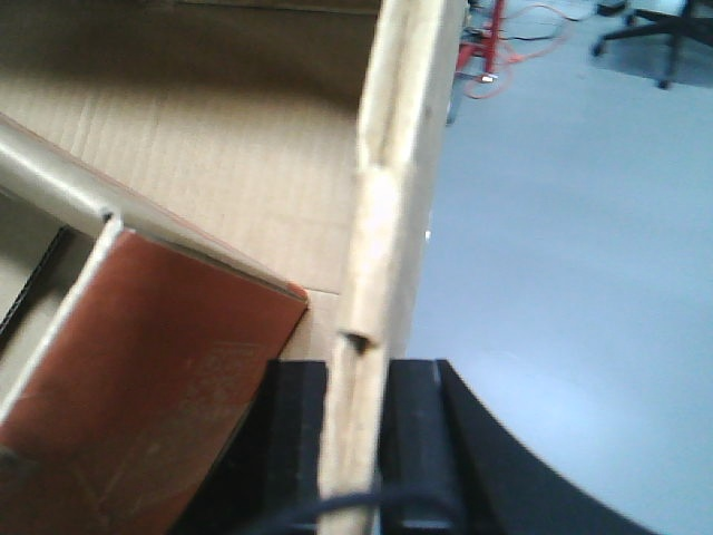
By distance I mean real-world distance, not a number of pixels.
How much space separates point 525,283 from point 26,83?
96.0 centimetres

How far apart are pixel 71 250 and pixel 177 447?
4.51 inches

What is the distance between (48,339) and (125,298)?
2.0 centimetres

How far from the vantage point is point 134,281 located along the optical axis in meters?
0.142

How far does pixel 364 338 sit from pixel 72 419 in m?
0.092

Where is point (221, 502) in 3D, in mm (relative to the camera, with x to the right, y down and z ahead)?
(-20, 37, 80)

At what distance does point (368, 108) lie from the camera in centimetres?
10.6

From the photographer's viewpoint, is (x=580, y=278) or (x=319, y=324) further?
(x=580, y=278)

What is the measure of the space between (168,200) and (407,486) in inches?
9.58

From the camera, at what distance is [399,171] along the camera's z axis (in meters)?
0.100

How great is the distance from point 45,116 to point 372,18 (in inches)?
7.52

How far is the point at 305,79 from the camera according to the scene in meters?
0.290

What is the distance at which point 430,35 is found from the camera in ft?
0.361

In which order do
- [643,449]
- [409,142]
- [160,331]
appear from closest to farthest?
[409,142]
[160,331]
[643,449]

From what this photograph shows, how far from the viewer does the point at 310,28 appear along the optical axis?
298 millimetres

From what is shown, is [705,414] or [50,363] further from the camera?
[705,414]

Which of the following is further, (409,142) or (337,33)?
(337,33)

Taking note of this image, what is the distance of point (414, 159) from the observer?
4.04 inches

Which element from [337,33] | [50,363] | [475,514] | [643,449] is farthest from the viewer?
[643,449]

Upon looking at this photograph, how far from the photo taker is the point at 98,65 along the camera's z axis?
0.313 m

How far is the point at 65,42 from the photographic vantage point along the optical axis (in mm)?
323

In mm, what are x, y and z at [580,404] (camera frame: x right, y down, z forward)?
(436, 301, 1068)

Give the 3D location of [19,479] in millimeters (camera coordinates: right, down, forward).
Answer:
(-80, 55, 131)
